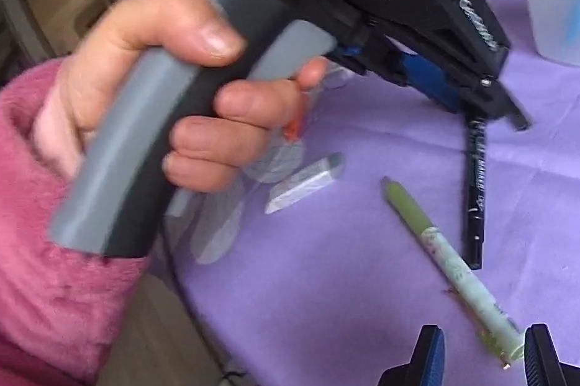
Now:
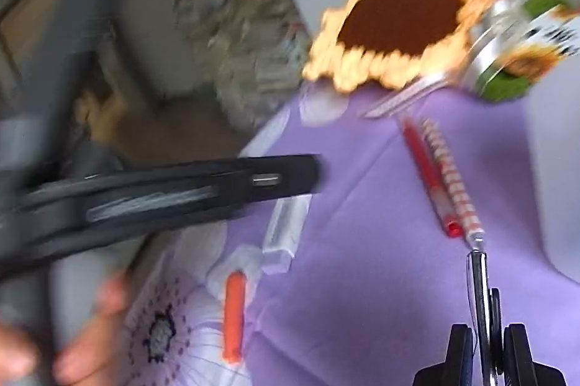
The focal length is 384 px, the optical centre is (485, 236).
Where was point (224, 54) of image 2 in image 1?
hidden
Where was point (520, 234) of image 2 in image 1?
[519, 45]
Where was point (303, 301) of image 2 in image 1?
[356, 95]
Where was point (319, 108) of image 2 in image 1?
hidden
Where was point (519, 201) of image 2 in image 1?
[520, 32]
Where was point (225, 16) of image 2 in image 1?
out of view
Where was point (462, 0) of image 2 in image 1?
out of view
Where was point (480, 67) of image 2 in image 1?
out of view
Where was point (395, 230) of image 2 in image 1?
hidden
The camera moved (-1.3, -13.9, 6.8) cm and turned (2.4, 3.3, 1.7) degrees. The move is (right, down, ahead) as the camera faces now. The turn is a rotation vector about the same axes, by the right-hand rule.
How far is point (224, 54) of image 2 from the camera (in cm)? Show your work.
Same point in image 1: hidden, so can't triangulate
Depth by eye ≈ 103.7 cm
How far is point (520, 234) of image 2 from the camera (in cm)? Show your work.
Same point in image 1: (519, 45)
Lens distortion: too large to triangulate
Depth by eye ≈ 21.5 cm
